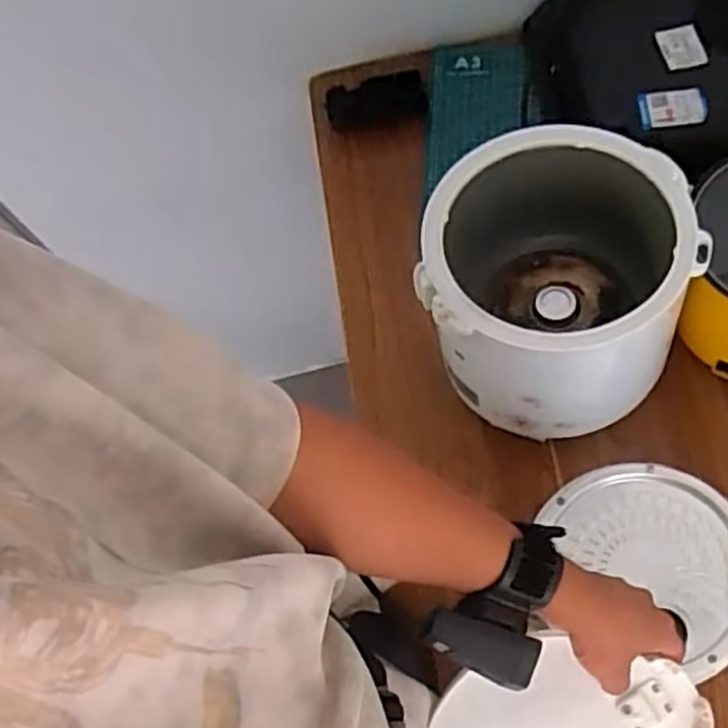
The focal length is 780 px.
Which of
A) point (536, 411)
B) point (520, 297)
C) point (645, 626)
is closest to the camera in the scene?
point (645, 626)

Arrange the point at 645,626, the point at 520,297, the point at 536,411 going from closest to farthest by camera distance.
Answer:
the point at 645,626 < the point at 536,411 < the point at 520,297

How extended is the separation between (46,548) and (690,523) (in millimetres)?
528

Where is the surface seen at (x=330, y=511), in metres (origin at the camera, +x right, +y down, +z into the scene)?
(-0.015, 0.079, 0.398)

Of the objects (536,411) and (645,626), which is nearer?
(645,626)

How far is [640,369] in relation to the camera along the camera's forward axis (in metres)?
0.594

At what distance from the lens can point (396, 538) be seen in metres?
0.408

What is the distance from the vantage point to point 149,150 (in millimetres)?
1477

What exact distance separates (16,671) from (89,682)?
0.026m

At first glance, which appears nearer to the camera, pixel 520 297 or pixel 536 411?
pixel 536 411

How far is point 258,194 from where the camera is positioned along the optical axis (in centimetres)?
145.5

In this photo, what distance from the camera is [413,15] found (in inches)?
50.75

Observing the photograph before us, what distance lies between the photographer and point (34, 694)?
8.90 inches

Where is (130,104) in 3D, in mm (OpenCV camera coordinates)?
(-369, -404, 1471)

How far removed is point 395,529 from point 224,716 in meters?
0.145

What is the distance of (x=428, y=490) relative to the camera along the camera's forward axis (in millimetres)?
410

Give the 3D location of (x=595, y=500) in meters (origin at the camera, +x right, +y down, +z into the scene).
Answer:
(0.206, 0.123, 0.655)

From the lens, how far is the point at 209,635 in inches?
10.98

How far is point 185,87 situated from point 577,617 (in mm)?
1221

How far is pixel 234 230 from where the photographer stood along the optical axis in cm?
152.2

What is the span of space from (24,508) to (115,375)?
7.7cm

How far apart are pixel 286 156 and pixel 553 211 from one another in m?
0.770
